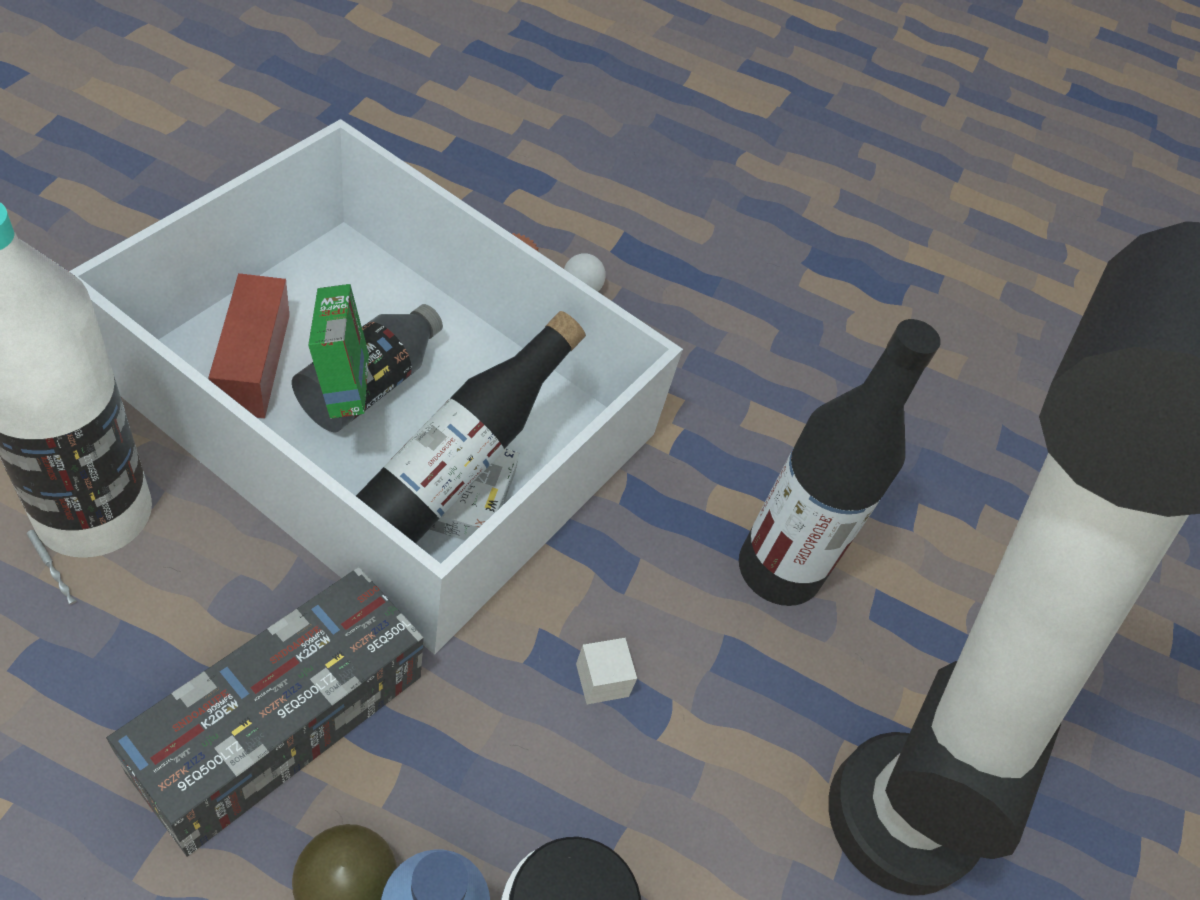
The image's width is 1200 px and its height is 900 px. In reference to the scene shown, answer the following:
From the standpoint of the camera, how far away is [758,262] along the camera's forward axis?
1165mm

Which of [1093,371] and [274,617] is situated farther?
[274,617]

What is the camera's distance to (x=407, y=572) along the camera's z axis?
2.524 feet

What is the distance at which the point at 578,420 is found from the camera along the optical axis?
3.251ft

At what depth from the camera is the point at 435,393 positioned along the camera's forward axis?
0.982m

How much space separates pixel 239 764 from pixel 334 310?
0.344 metres

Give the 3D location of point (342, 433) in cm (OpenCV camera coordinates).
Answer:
(-22.6, -1.4, 93.9)

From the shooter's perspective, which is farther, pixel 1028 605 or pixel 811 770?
pixel 811 770

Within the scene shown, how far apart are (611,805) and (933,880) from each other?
23.4cm

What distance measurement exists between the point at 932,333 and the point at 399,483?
40.2 centimetres

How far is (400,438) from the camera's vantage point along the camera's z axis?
946 mm

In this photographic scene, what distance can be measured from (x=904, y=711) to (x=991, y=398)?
383 millimetres

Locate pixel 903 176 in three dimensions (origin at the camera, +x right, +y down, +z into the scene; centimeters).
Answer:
(36.8, -33.2, 130.0)

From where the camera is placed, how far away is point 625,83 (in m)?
1.318

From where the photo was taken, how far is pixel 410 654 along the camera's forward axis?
2.525 ft

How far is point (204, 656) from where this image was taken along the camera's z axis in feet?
2.634

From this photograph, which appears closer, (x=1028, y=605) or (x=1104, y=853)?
(x=1028, y=605)
